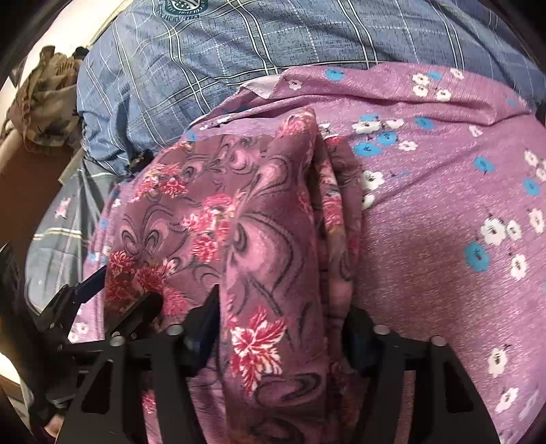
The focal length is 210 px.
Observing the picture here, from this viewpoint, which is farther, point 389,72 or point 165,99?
point 165,99

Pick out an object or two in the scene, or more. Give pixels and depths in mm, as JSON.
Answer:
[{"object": "garment", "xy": [273, 239], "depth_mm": 74}]

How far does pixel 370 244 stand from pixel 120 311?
0.186 metres

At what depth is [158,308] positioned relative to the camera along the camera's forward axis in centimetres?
12.6

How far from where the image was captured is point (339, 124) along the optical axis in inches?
7.41

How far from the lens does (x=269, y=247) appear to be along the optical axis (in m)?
0.073

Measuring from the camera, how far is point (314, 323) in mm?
68

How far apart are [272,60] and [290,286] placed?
315 millimetres

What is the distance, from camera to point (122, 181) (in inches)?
15.42

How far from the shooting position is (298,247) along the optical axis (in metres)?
0.075

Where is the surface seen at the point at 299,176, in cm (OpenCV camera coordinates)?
(1.0, -2.5, 8.8)

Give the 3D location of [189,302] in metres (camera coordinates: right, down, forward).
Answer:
(-0.057, 0.045, 0.124)

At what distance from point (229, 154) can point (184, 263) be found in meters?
0.092

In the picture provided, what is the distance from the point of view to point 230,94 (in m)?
0.282

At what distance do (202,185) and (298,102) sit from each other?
178 millimetres

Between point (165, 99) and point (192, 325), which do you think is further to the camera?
point (165, 99)

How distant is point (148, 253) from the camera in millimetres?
141

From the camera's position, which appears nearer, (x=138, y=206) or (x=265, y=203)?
(x=265, y=203)
